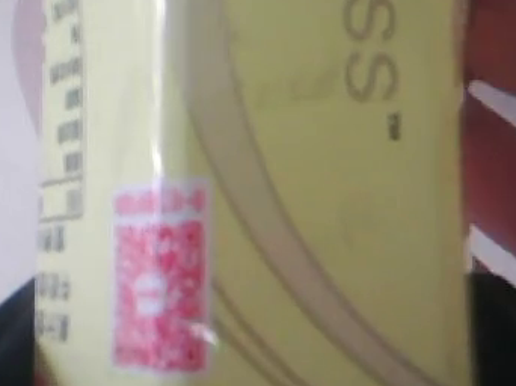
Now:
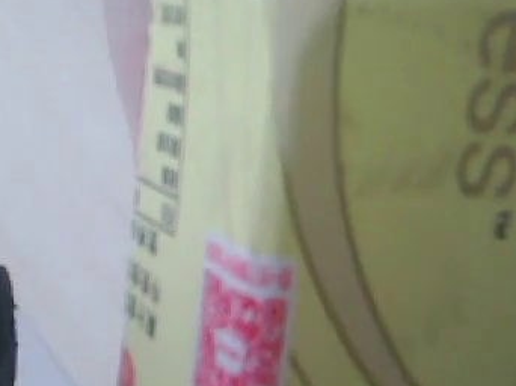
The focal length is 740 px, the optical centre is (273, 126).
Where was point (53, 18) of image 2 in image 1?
out of view
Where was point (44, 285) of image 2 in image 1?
hidden
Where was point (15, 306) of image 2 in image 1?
moved
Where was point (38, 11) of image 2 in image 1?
out of view
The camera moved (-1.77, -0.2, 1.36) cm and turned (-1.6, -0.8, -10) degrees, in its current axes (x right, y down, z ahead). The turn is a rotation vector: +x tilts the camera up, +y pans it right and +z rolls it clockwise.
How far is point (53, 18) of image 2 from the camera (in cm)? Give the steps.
In image 1: out of view, so can't triangulate
Depth by eye ≈ 30.8 cm
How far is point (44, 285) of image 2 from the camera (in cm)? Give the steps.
In image 1: hidden, so can't triangulate
Depth by eye ≈ 37.4 cm
